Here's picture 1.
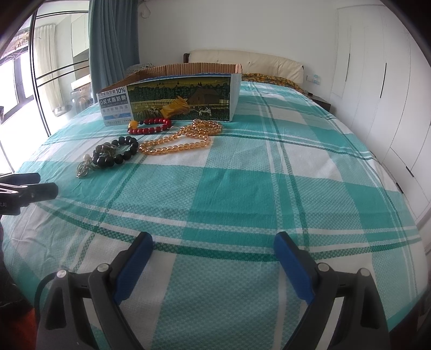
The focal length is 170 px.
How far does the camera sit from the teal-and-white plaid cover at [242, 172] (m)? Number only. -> 0.173
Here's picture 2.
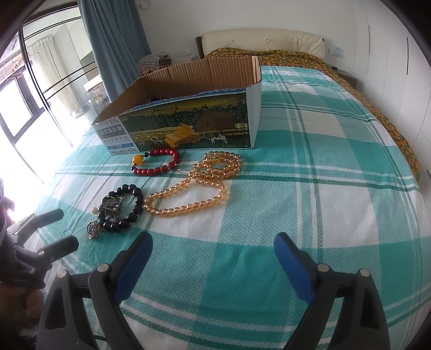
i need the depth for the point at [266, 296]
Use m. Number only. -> 0.108
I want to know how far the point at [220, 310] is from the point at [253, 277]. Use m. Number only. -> 0.040
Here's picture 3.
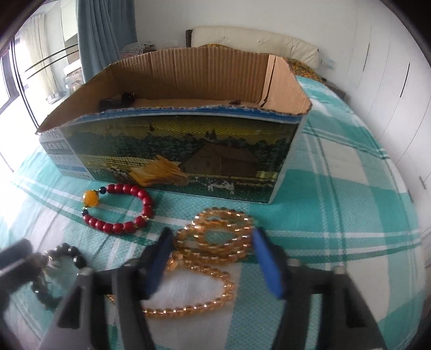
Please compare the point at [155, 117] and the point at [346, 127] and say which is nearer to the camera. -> point at [155, 117]
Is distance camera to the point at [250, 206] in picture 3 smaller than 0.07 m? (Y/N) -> N
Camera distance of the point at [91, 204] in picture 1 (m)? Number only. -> 0.140
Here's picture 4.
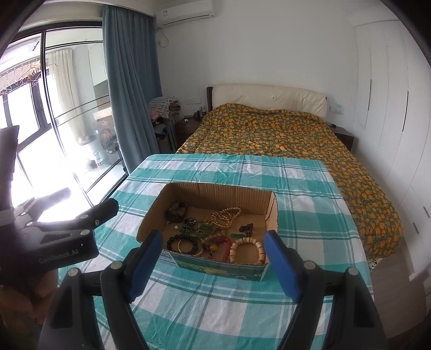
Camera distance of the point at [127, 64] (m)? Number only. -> 1.294
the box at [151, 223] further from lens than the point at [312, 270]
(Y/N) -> Y
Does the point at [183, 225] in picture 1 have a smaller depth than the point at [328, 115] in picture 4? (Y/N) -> Y
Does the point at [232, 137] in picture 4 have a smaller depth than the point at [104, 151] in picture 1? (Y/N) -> N
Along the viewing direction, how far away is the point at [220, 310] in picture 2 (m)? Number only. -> 0.108
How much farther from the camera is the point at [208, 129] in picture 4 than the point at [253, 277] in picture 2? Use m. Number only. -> 1.793
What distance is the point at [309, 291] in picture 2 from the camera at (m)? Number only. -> 0.055
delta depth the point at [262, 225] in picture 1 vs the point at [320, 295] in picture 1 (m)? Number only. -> 0.080
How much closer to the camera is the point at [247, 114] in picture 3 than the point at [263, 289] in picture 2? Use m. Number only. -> 0.038
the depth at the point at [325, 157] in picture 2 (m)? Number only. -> 0.182
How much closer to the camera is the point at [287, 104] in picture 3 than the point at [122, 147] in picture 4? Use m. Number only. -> 1.562
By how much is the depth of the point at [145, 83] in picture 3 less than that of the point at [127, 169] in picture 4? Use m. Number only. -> 1.619
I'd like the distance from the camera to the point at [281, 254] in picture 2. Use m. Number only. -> 0.095
